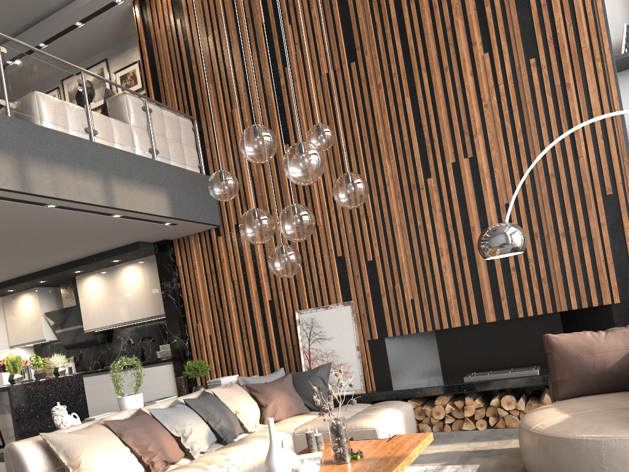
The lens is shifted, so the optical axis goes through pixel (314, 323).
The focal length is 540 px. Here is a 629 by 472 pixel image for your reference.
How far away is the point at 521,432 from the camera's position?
11.6 feet

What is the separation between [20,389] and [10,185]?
241 cm

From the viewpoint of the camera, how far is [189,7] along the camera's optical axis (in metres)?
6.53

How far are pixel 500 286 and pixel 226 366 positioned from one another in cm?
336

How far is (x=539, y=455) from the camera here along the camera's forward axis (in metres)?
3.30

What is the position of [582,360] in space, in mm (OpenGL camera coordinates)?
(1943, -268, -3906)

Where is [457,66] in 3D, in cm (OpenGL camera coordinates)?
(139, 250, -522)

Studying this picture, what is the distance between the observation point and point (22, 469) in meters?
3.41

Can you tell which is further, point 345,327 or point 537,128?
point 345,327

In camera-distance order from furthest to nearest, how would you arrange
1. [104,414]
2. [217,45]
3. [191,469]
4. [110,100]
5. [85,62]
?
[85,62] → [217,45] → [110,100] → [104,414] → [191,469]

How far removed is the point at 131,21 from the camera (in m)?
7.31

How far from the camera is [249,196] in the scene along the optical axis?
6.32 metres

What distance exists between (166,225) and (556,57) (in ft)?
13.9

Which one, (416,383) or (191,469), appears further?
(416,383)

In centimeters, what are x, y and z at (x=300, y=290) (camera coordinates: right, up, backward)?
(-16, 38, -613)

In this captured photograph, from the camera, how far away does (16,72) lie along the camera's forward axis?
4416 mm

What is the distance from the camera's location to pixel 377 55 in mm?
5568

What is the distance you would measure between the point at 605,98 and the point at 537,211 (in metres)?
1.08

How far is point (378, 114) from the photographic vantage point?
18.3 feet

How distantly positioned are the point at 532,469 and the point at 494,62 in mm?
3797

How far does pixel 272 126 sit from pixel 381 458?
429cm

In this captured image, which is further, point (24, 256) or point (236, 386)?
point (24, 256)

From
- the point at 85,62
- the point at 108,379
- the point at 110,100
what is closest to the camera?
the point at 110,100
